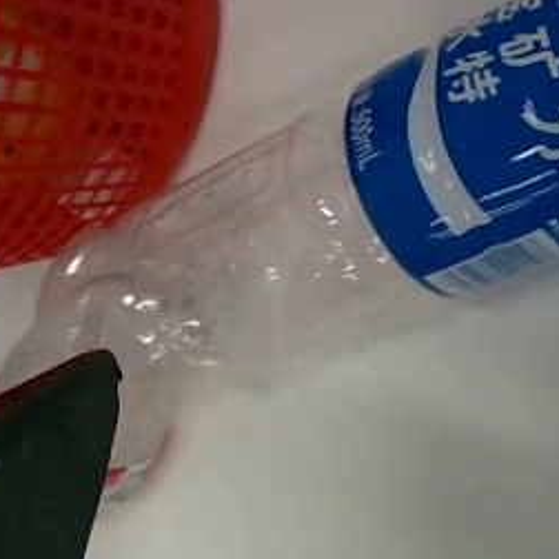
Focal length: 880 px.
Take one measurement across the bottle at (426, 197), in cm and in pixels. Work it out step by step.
Actual span ≈ 5.9 cm
Edge pixels: (365, 80), (475, 291)
Span in pixels = √((475 − 365)² + (291 − 80)²) = 238 px
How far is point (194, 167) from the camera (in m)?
0.321
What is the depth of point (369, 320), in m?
0.285
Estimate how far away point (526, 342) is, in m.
0.257
